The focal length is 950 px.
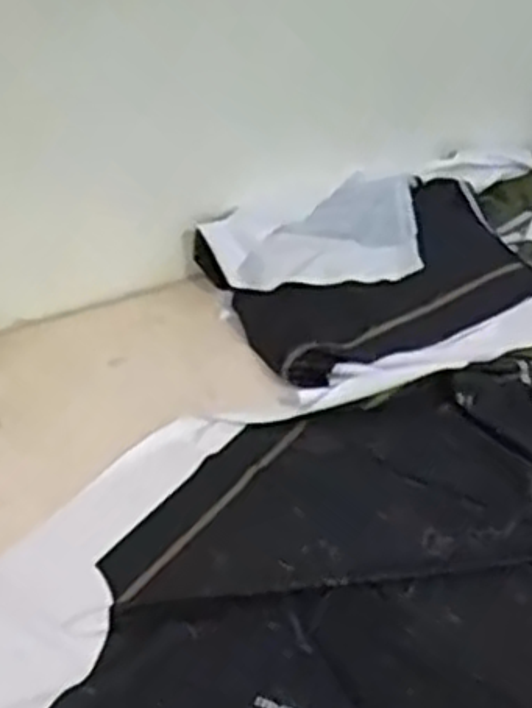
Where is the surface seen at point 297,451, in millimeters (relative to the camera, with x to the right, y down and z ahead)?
(27, 84, 815)

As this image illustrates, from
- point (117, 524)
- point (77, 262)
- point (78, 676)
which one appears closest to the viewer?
point (78, 676)

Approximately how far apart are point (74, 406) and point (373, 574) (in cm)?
31.7

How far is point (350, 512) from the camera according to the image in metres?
0.758

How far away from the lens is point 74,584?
0.707m

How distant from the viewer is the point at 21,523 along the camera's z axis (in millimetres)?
758

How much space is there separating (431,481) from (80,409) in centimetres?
31.4

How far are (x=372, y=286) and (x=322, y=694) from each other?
440 millimetres

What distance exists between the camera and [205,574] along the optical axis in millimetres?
712

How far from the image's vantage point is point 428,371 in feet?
2.844

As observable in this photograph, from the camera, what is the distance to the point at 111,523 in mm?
758

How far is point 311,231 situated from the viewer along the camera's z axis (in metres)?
0.979

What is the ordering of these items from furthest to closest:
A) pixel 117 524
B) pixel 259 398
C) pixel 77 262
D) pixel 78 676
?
pixel 77 262
pixel 259 398
pixel 117 524
pixel 78 676

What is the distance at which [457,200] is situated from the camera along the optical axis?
1041 mm

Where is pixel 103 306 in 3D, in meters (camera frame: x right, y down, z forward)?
(-0.156, -0.041, 0.978)

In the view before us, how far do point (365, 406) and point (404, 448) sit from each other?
6.1 centimetres

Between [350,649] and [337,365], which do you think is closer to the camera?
[350,649]

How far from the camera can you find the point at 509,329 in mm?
910

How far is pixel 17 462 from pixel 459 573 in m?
0.374

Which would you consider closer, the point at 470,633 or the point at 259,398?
the point at 470,633

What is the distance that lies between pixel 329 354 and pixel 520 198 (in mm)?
341

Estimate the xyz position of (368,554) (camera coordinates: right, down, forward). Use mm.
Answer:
(79, 155, 725)

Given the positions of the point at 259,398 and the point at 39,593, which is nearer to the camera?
the point at 39,593
